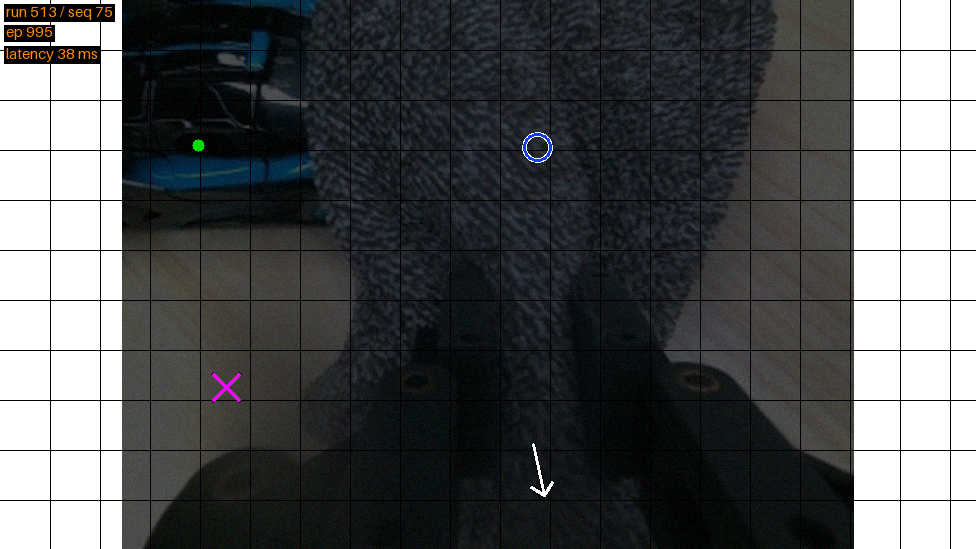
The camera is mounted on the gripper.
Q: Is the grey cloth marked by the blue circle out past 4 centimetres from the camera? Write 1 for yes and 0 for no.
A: 1
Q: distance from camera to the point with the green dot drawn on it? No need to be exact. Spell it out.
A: Twelve centimetres.
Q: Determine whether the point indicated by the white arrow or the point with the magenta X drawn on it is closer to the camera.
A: The point indicated by the white arrow.
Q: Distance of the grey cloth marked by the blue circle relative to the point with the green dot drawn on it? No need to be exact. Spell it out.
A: Eight centimetres.
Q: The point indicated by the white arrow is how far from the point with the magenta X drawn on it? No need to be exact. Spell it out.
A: Nine centimetres.
